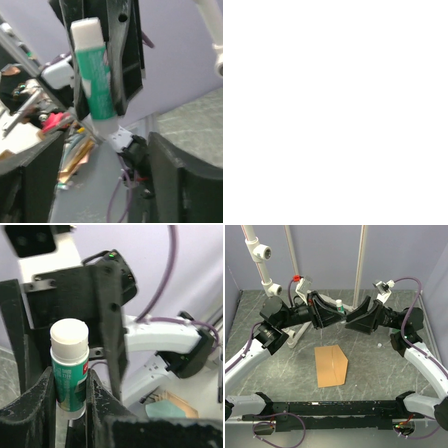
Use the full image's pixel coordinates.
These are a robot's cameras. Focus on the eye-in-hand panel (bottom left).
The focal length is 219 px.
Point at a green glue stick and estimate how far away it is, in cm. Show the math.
Pixel: (70, 368)
Edges: (52, 369), (87, 369)
Size in the image = 87 - 52 = 35 px
Actual size ≈ 1.7 cm
Depth = focal length × actual size / size in the image = 219 × 1.7 / 35 = 10.6 cm
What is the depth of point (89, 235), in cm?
60.2
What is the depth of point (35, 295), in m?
0.212
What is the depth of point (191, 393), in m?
1.188
